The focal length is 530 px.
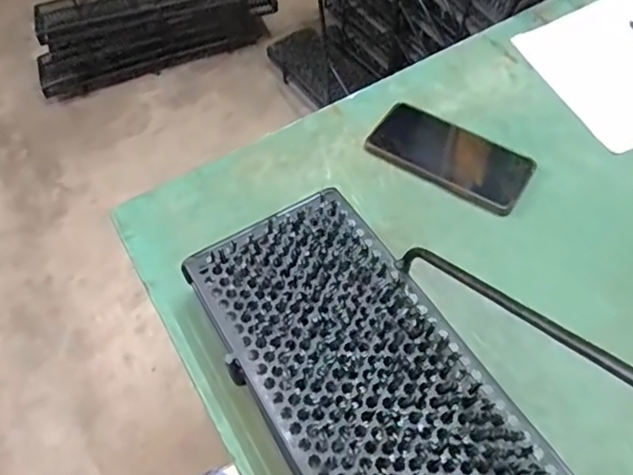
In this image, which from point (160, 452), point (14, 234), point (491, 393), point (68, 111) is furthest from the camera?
point (68, 111)

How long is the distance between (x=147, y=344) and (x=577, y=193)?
0.880 metres

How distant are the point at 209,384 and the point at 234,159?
234mm

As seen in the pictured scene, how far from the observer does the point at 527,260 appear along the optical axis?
50.5 centimetres

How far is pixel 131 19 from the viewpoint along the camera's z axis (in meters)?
1.429

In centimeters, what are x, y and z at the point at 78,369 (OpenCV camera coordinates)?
(-48.4, 26.9, 108.5)

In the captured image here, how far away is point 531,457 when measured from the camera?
13.19 inches

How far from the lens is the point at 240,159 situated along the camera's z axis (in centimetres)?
55.6

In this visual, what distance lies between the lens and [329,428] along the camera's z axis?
352 mm

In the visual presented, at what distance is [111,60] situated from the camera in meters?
1.487

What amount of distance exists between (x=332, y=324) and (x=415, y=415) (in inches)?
3.36

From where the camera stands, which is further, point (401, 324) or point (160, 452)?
point (160, 452)

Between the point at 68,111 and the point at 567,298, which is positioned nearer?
the point at 567,298

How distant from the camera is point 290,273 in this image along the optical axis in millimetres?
415

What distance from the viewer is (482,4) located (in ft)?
3.309

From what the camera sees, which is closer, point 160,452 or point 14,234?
point 160,452

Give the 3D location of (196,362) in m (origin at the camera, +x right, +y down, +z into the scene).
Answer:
(-0.102, 0.106, 0.453)

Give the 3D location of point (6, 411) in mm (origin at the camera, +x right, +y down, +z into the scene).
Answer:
(-617, 348, 1063)

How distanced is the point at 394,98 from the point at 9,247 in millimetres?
1090

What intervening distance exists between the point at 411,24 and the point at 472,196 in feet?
2.623

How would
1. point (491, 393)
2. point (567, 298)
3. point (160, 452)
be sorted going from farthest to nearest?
point (160, 452)
point (567, 298)
point (491, 393)

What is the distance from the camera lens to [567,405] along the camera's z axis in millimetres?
424

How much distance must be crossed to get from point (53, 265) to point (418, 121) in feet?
3.226
